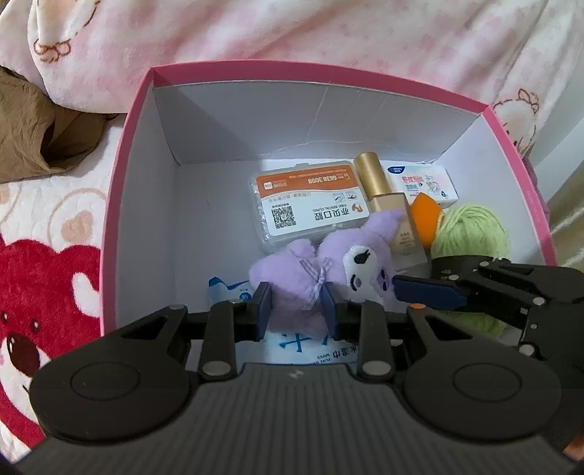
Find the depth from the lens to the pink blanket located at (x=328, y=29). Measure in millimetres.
174

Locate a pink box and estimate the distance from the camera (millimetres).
(x=328, y=73), 159 millimeters

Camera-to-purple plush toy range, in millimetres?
150

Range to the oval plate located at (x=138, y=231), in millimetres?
Not visible.

